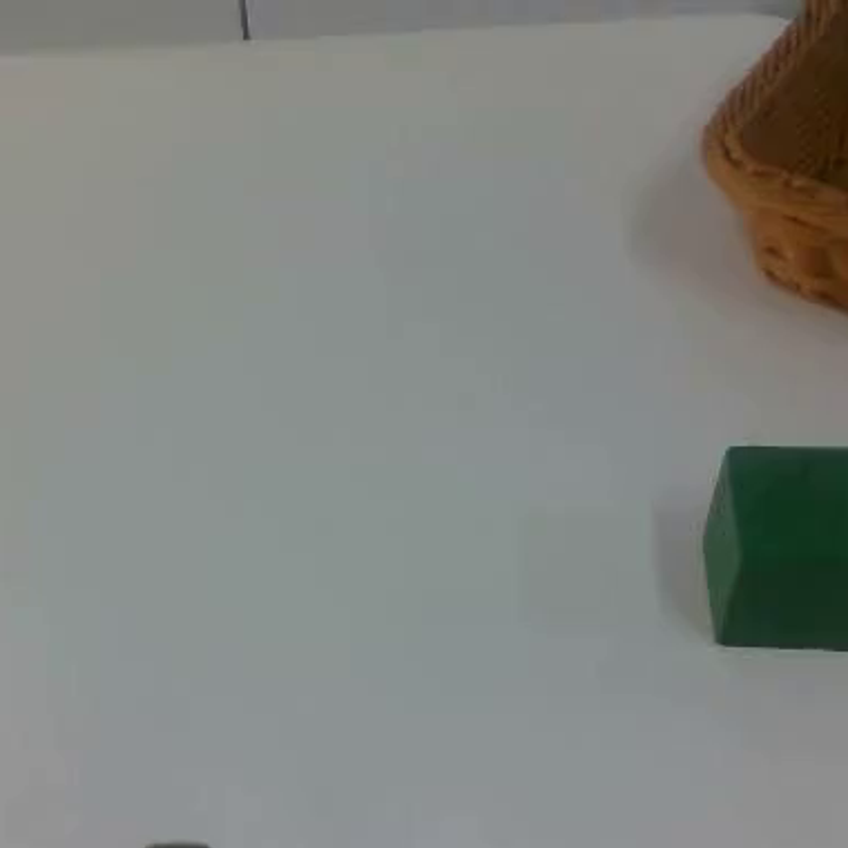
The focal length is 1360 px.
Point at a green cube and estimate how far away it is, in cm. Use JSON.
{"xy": [802, 530], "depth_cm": 43.9}
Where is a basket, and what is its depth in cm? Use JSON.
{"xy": [831, 146], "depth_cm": 61.5}
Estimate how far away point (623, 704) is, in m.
0.461
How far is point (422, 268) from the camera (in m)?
0.614
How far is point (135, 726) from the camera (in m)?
0.472
